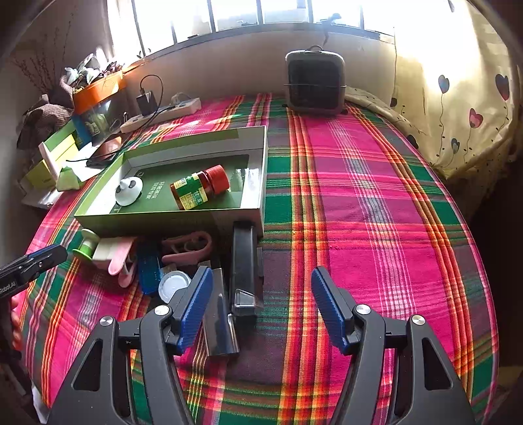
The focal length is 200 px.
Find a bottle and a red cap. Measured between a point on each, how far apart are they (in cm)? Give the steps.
Bottle: pixel (191, 191), depth ≈ 18.4 cm
Red cap: pixel (216, 174), depth ≈ 18.9 cm
Difference in the image plane ≈ 2.9 cm
Depth difference = 18.9 − 18.4 = 0.5 cm
Straight-line distance = √(difference in the image plane² + depth difference²) = √(2.9² + 0.5²) = 2.9 cm
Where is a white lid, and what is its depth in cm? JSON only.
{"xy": [175, 280], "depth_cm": 13.3}
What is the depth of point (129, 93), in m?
0.53
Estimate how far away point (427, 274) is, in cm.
12.4
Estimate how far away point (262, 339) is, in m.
0.12
